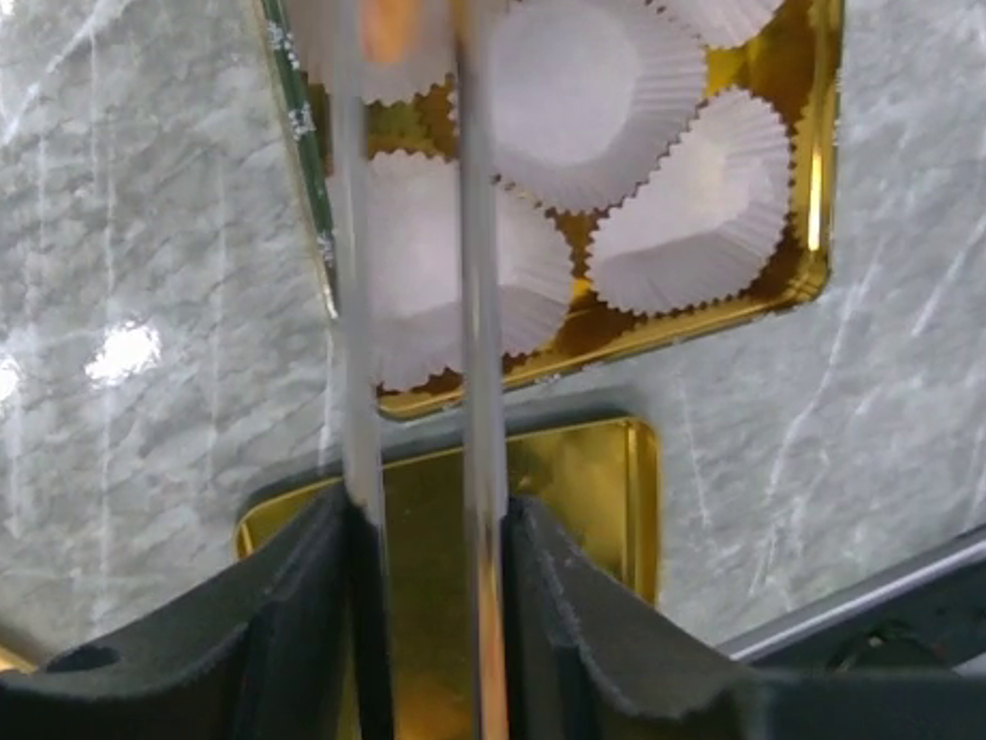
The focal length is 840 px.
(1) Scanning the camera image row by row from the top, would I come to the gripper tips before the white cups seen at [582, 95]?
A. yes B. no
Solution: B. no
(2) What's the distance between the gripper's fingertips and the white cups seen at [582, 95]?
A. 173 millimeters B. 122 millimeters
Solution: A. 173 millimeters
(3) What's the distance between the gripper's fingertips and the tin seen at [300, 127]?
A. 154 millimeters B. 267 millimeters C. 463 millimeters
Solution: A. 154 millimeters
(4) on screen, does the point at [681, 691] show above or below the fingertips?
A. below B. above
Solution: A. below
